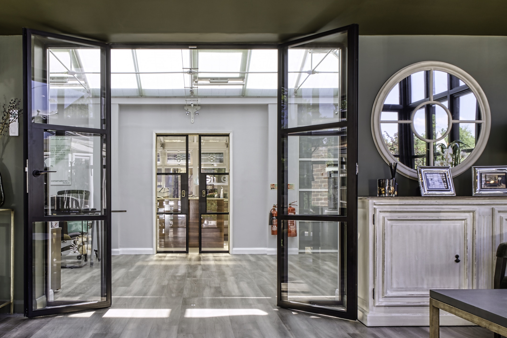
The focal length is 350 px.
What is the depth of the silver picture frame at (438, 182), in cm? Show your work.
Edges: (418, 181), (452, 181)
Actual span: about 30.1 cm
Span in the image = 452 - 418 = 34 px
Distance = focal length * actual span / span in the image = 350 * 30.1 / 34 = 309.9 cm
